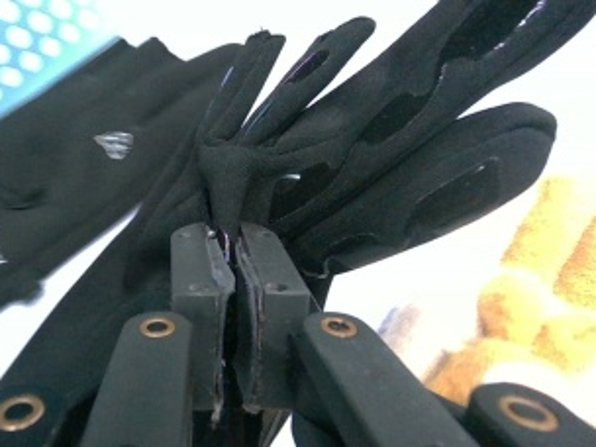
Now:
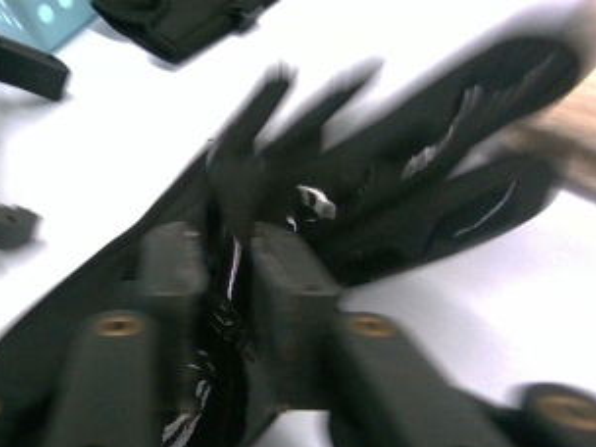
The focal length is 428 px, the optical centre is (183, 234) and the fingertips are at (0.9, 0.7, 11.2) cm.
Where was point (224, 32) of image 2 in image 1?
[8, 295]
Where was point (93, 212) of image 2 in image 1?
out of view
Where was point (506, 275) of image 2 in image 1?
out of view
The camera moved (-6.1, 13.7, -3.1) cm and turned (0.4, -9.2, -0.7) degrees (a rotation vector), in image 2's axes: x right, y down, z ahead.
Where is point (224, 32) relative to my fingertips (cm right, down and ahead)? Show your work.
Match in image 1: (8, 295)
Lens distortion: small
Without the rotation = (8, 295) rotated by (-0.4, 9.2, 0.7) degrees = (83, 293)
Shift in y = 293 - 32 = 261 px
Pixels from centre = 293 - 234 = 59 px
Depth = (focal length · move down - pixels from centre · move ahead) / shift = (428 · 13.7 - 59 · (-3.1)) / 261 = (5863.6 - (-182.9)) / 261 = 6046.5 / 261 = 23.2 cm
Right of the camera = (x - centre x) · depth / focal length = (224 - 183) · 23.2 / 428 = 2.2 cm
Down from the camera = (y - centre y) · depth / focal length = (32 - 234) · 23.2 / 428 = -10.9 cm
Offset = (right, down, depth) - fingertips = (2.2, -10.9, 23.2) - (0.9, 0.7, 11.2) = (1.3, -11.6, 12.0) cm
Between the fingers? no
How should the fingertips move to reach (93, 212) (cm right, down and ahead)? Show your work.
Match in image 1: out of view, so can't triangulate
Depth by eye ≈ 19.1 cm
Right of the camera = (x - centre x) · depth / focal length = (93 - 183) · 19.1 / 428 = -4.0 cm
Down from the camera = (y - centre y) · depth / focal length = (212 - 234) · 19.1 / 428 = -1.0 cm
Offset = (right, down, depth) - fingertips = (-4.0, -1.0, 19.1) - (0.9, 0.7, 11.2) = (-4.9, -1.7, 7.9) cm
Between the fingers? no
